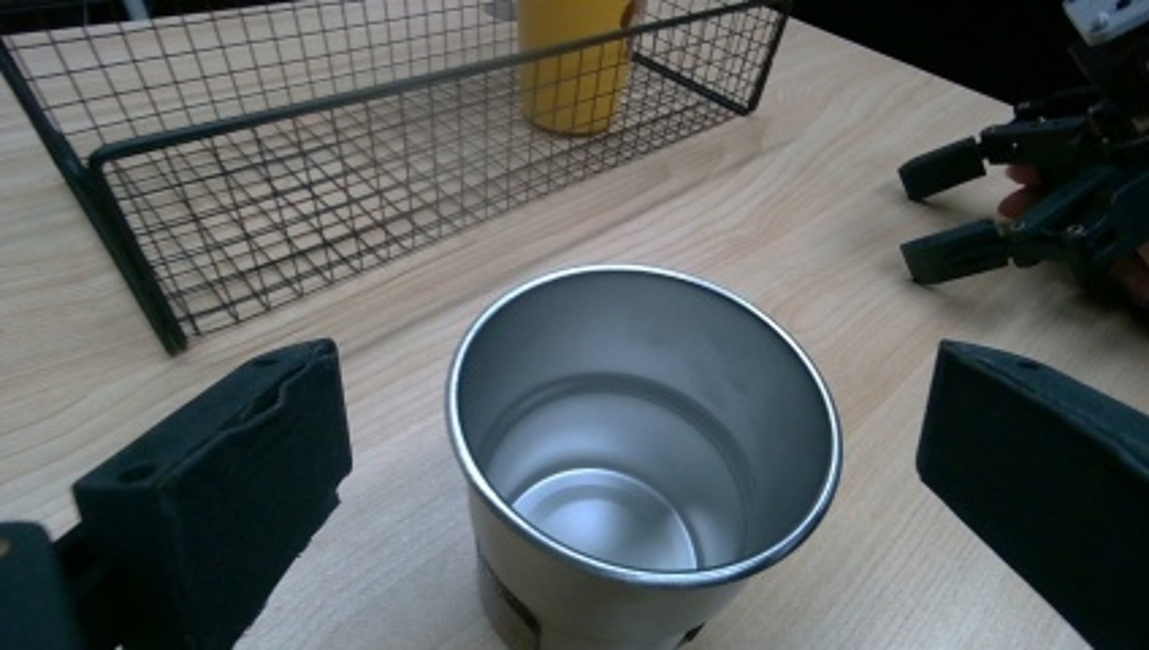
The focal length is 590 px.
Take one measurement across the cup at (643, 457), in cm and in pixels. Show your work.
True span: about 7.4 cm
Edges: (456, 457), (841, 457)
Span in the image = 841 - 456 = 385 px
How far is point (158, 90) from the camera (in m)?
0.345
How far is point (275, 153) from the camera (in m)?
0.310
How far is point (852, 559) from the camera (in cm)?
18.8
